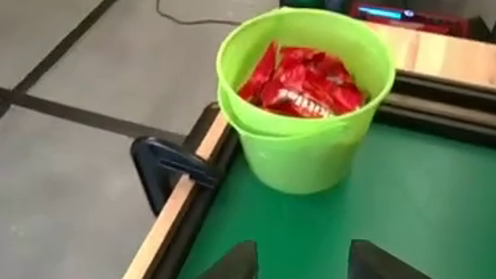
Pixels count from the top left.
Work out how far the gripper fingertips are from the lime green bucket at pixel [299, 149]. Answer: 237 mm
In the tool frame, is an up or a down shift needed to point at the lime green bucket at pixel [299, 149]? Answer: down
